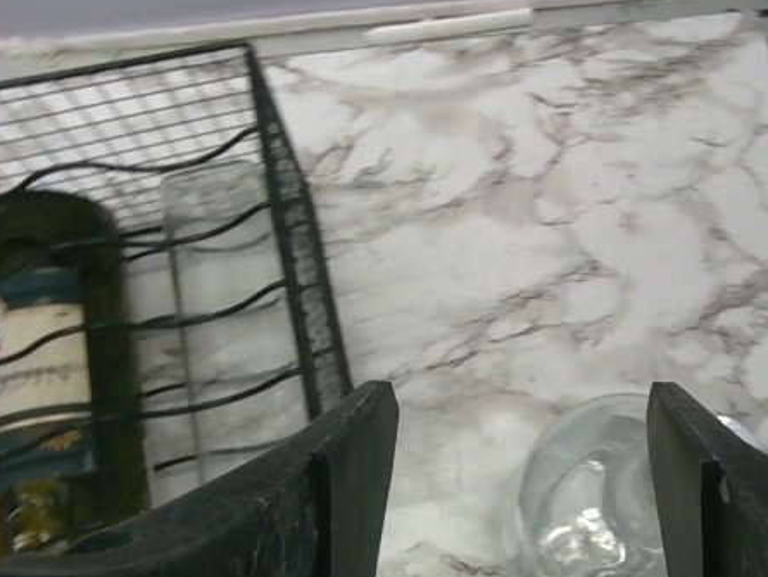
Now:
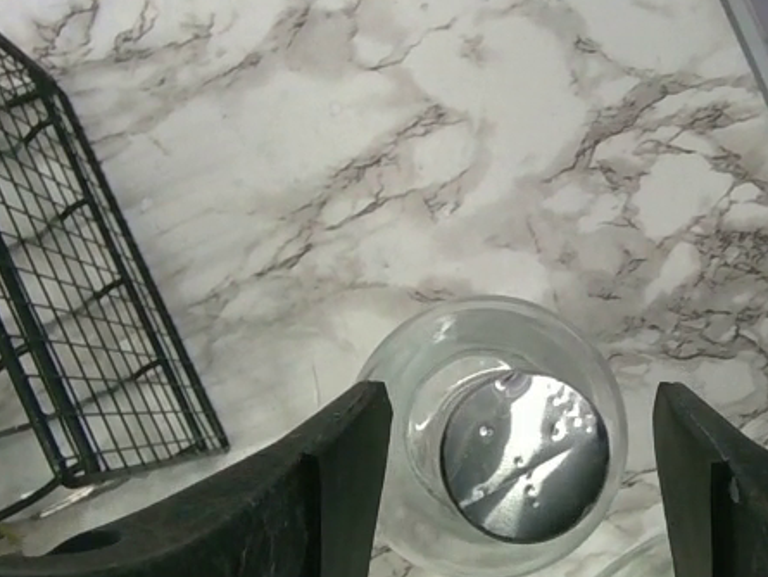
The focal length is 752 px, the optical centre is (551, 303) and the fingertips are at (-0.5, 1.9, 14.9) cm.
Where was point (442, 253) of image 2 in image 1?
[580, 378]
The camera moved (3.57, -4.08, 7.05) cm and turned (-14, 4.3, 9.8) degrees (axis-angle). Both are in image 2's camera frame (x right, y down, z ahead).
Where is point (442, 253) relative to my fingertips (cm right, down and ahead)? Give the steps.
Match in image 1: (580, 378)
Lens distortion: small
Without the rotation = (580, 378) rotated by (14, -4.3, -9.8) degrees = (520, 193)
Disparity in x = 520 - 442 = 78 px
Pixels from centre = 520 - 551 = -31 px
Depth = (focal length * move right - pixels from centre * move ahead) / disparity = (752 * 3.57 - (-31) * 7.05) / 78 = (2684.64 - (-218.55)) / 78 = 2903.19 / 78 = 37.2 cm
Right of the camera = (x - centre x) * depth / focal length = (442 - 551) * 37.2 / 752 = -5.4 cm
Down from the camera = (y - centre y) * depth / focal length = (253 - 303) * 37.2 / 752 = -2.5 cm
Offset = (right, down, depth) - fingertips = (-5.4, -2.5, 37.2) - (-0.5, 1.9, 14.9) = (-4.9, -4.4, 22.3) cm
If I closed now, would that point be between the fingertips? no
